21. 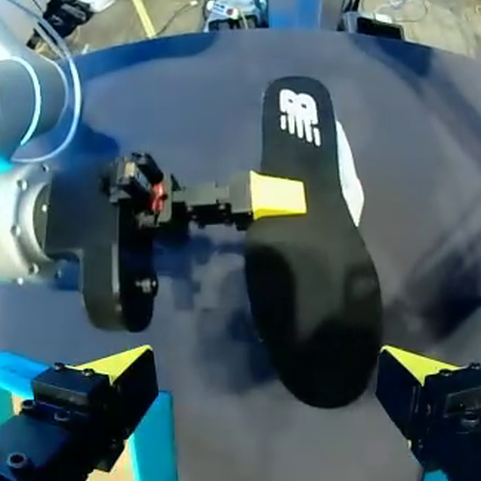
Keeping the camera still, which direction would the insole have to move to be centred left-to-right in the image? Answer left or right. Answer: Left.
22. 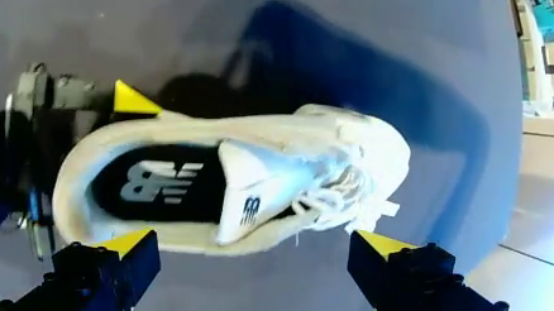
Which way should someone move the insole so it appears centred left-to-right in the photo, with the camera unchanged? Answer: Right.
